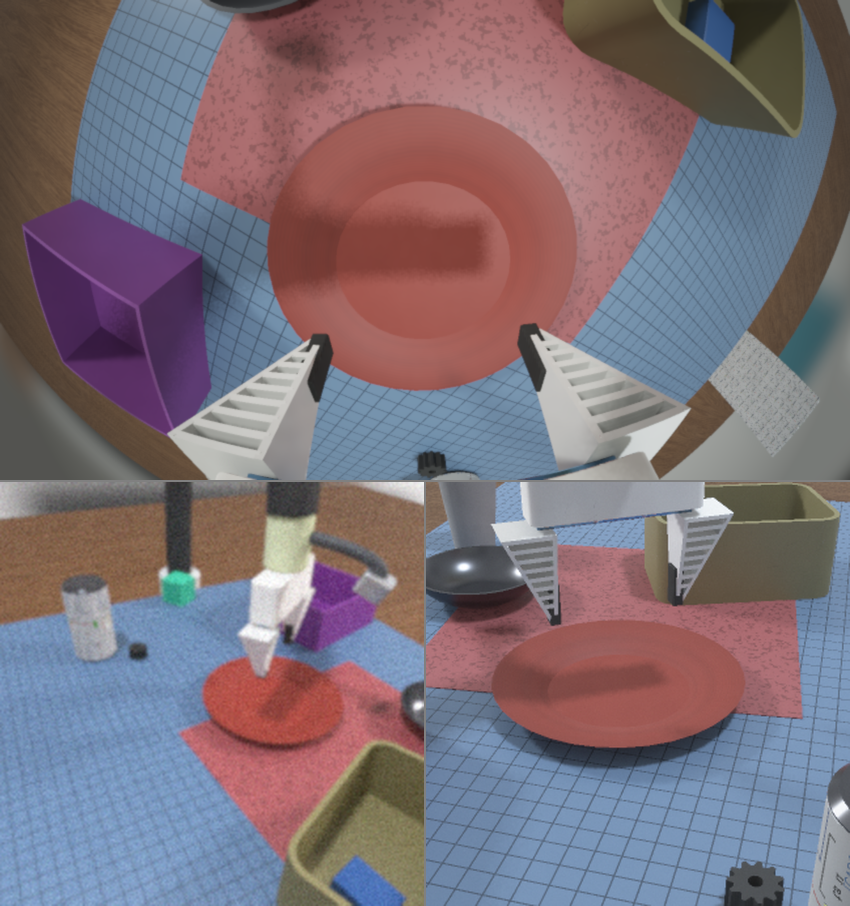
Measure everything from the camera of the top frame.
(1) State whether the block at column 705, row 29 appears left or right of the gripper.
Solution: Right
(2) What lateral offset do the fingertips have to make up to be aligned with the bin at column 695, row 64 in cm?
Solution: 13.7 centimetres right
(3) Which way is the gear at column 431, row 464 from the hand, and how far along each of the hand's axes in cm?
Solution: 0.8 centimetres right, 21.7 centimetres down, 4.8 centimetres forward
